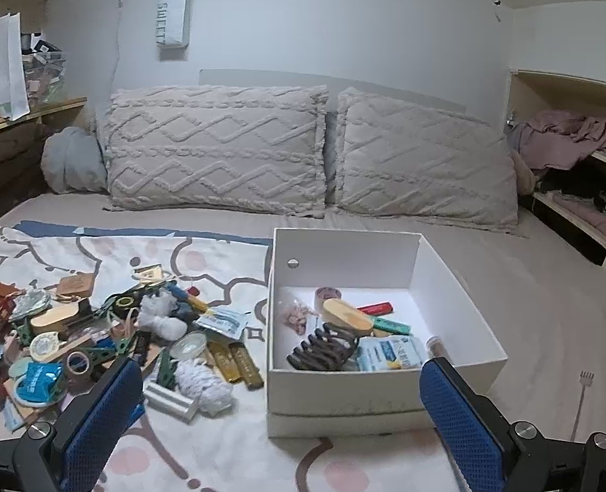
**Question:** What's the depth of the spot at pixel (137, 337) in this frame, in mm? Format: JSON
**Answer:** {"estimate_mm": 400}

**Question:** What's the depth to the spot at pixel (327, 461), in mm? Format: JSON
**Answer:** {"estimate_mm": 289}

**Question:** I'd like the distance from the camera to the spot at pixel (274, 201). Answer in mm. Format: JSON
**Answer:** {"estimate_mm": 913}

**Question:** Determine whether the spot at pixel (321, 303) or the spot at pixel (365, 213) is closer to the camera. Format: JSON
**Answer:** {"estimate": "spot at pixel (321, 303)"}

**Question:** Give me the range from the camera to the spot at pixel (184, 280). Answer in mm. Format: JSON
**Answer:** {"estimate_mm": 559}

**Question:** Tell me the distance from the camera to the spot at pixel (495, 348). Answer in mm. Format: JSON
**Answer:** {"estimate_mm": 312}

